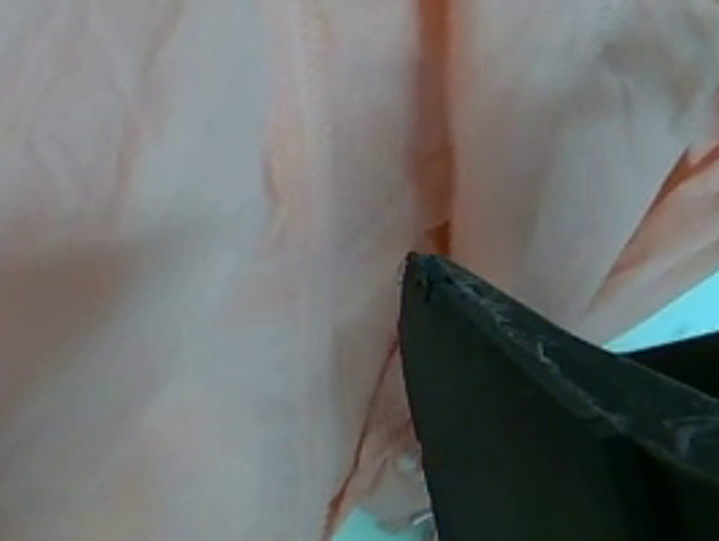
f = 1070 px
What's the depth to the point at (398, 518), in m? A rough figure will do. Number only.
0.36
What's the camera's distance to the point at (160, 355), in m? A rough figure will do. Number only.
0.23
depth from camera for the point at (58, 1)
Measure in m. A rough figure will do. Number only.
0.19
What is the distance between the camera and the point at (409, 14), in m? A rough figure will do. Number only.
0.28
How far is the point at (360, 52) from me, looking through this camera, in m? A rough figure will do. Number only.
0.27
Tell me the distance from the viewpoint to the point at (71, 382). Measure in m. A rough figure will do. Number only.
0.22
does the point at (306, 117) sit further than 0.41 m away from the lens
No.
